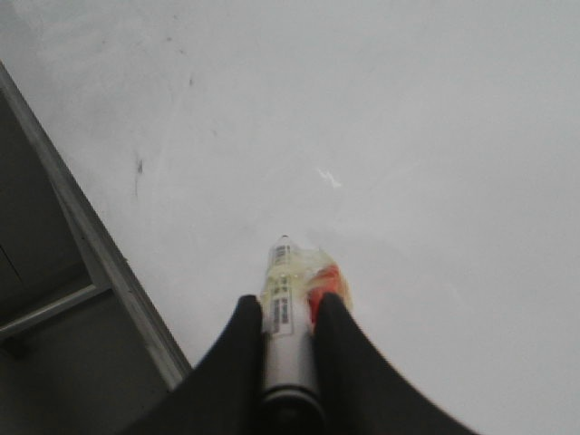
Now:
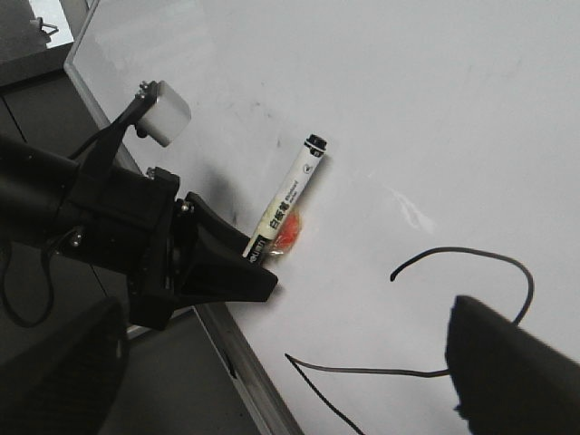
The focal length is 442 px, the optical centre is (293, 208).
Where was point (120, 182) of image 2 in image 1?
moved
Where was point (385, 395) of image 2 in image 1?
hidden
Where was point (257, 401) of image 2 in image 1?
[159, 363]
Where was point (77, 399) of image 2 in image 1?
on the gripper
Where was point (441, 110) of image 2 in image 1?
[363, 39]
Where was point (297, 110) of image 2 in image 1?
[212, 44]
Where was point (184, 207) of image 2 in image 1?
moved
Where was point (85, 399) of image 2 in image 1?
on the gripper
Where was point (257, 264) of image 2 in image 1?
moved
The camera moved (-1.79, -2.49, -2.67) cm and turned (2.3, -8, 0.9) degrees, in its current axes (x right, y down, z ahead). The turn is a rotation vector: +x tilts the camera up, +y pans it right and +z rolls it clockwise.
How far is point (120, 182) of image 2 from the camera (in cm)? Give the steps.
In image 1: it moved, so can't triangulate
Depth by eye ≈ 26.3 cm
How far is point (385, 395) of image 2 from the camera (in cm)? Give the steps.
In image 1: hidden, so can't triangulate
Depth by eye ≈ 25.5 cm
